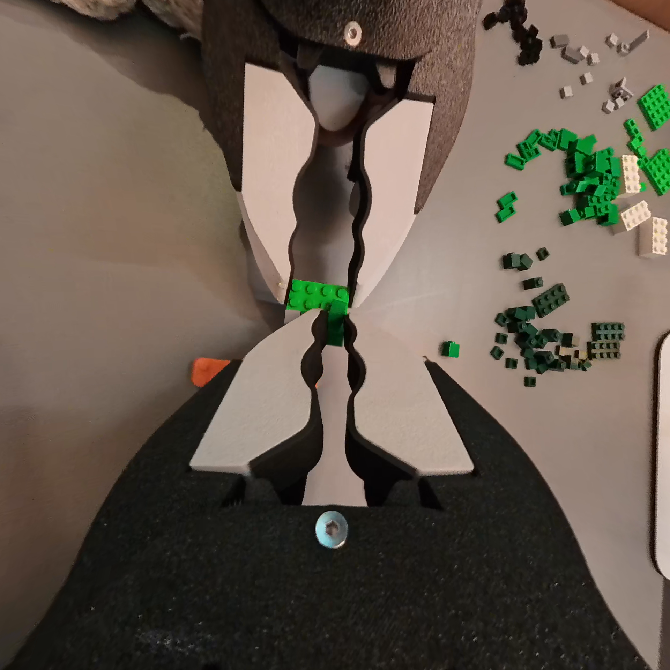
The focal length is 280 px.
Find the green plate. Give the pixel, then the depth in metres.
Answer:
(316, 295), 0.149 metres

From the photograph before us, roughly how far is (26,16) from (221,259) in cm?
15.9

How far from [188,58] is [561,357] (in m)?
0.337

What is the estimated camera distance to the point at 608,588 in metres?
0.240

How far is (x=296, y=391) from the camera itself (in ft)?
0.271

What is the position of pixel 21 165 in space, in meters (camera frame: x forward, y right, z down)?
(0.149, -0.166, -0.090)

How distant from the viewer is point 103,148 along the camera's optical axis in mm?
158

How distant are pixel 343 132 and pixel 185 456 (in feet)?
0.512

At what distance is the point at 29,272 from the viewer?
5.87 inches

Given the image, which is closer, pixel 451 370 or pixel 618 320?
pixel 451 370

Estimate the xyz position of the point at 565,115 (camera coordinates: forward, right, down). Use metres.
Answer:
(0.238, 0.195, -0.186)

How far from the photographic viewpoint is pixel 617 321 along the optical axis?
248 mm

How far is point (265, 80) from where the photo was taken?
9.9 centimetres

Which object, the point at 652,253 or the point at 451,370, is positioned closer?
the point at 451,370

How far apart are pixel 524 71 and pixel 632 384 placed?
28.3 centimetres

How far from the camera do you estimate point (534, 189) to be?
230 mm

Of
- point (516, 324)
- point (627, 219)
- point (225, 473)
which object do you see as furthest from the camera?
point (627, 219)

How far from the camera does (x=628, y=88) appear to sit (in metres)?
0.257
